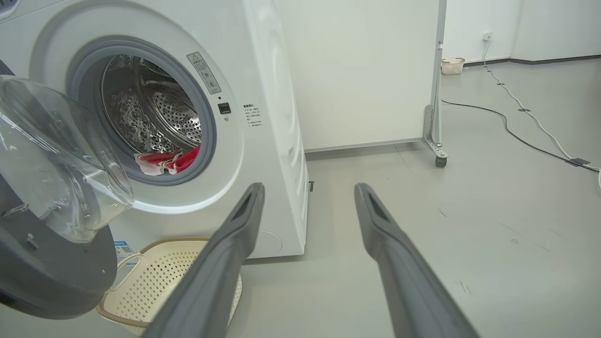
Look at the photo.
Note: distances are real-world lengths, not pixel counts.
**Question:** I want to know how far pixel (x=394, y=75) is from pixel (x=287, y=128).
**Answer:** around 0.610 meters

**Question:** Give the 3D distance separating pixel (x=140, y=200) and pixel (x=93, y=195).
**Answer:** around 0.247 meters

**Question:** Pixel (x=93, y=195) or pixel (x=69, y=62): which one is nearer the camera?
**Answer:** pixel (x=93, y=195)

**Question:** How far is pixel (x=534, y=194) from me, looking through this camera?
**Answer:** around 0.733 meters

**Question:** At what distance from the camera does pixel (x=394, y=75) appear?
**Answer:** around 0.931 meters

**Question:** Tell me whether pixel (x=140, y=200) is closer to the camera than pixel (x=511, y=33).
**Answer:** yes

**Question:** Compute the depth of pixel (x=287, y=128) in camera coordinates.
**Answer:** around 0.608 meters

